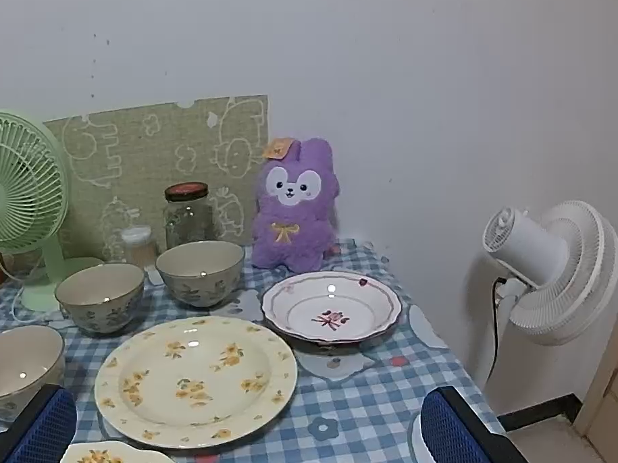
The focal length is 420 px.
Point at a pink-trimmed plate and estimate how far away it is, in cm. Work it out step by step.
Location: (331, 308)
Edge pixels: (263, 308), (401, 308)
Span in pixels = 401 - 263 = 138 px
Actual span ~ 17.6 cm
Distance = focal length * actual span / span in pixels = 420 * 17.6 / 138 = 53.6 cm
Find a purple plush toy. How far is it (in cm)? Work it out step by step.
Location: (298, 185)
Edge pixels: (258, 201), (332, 208)
Span in pixels = sqrt((332 - 258)**2 + (208 - 201)**2) = 74 px
Actual span ~ 12.2 cm
Distance = focal length * actual span / span in pixels = 420 * 12.2 / 74 = 69.2 cm
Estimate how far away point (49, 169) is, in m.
0.499
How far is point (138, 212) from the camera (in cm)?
74.8
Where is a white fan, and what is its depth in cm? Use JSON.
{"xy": [560, 262], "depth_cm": 59.9}
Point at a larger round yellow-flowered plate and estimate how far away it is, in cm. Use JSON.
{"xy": [189, 384], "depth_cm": 43.7}
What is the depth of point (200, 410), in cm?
39.7
